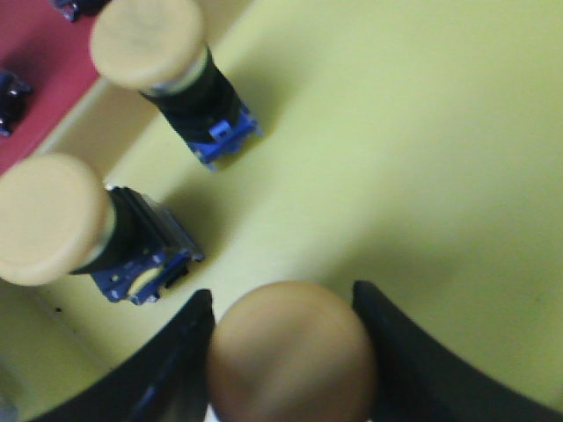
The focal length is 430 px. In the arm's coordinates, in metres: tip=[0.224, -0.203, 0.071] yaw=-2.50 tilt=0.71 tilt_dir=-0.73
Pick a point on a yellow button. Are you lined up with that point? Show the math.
Yellow button: at (295, 346)
Going straight down, the gripper lands at: (290, 319)
Offset right in the picture: about 0.005 m
Offset up in the picture: about -0.008 m
Picture right, in the arm's axes = (cos(yaw), sin(yaw)) = (cos(-2.50), sin(-2.50)) = (-0.801, -0.598)
Picture up, in the arm's axes = (-sin(yaw), cos(yaw)) = (0.598, -0.801)
Move = offset right * picture right + offset up * picture up = 0.005 * (-0.801, -0.598) + (-0.008) * (0.598, -0.801) = (-0.009, 0.003) m
New position = tip + move = (0.224, -0.203) + (-0.009, 0.003) = (0.215, -0.200) m
Distance to move = sqrt((-0.009)^2 + 0.003^2) = 0.009 m
Lined up (within 0.02 m)? 0.009 < 0.02, so yes
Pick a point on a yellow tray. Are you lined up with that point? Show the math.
Yellow tray: at (405, 149)
Going straight down, the gripper lands at: (290, 319)
Offset right in the picture: about 0.042 m
Offset up in the picture: about 0.072 m
Picture right, in the arm's axes = (cos(yaw), sin(yaw)) = (cos(-2.50), sin(-2.50)) = (-0.801, -0.598)
Picture up, in the arm's axes = (-sin(yaw), cos(yaw)) = (0.598, -0.801)
Move = offset right * picture right + offset up * picture up = 0.042 * (-0.801, -0.598) + 0.072 * (0.598, -0.801) = (0.009, -0.083) m
New position = tip + move = (0.224, -0.203) + (0.009, -0.083) = (0.233, -0.286) m
Distance to move = sqrt(0.009^2 + (-0.083)^2) = 0.083 m
Lined up (within 0.02 m)? 0.083 >= 0.02, so no
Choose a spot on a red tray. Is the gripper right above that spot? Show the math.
Red tray: at (40, 58)
Going straight down, the gripper lands at: (290, 319)
Offset right in the picture: about -0.142 m
Offset up in the picture: about 0.144 m
Picture right, in the arm's axes = (cos(yaw), sin(yaw)) = (cos(-2.50), sin(-2.50)) = (-0.801, -0.598)
Picture up, in the arm's axes = (-sin(yaw), cos(yaw)) = (0.598, -0.801)
Move = offset right * picture right + offset up * picture up = -0.142 * (-0.801, -0.598) + 0.144 * (0.598, -0.801) = (0.200, -0.030) m
New position = tip + move = (0.224, -0.203) + (0.200, -0.030) = (0.424, -0.233) m
Distance to move = sqrt(0.200^2 + (-0.030)^2) = 0.202 m
Lined up (within 0.02 m)? 0.202 >= 0.02, so no
